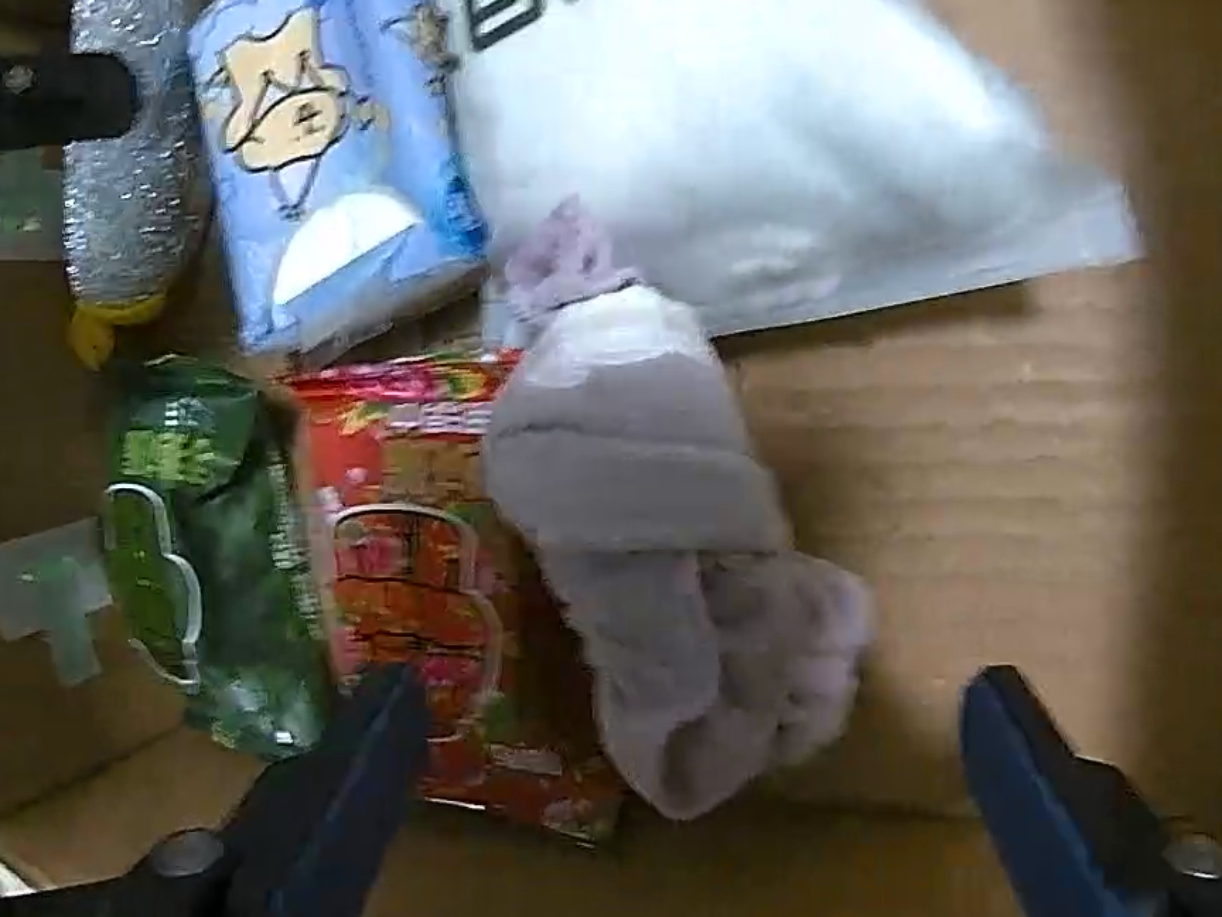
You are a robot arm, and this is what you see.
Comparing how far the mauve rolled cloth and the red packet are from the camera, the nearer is the mauve rolled cloth.
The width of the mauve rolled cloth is 4.0cm.
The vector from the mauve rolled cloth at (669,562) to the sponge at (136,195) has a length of 18.6cm.
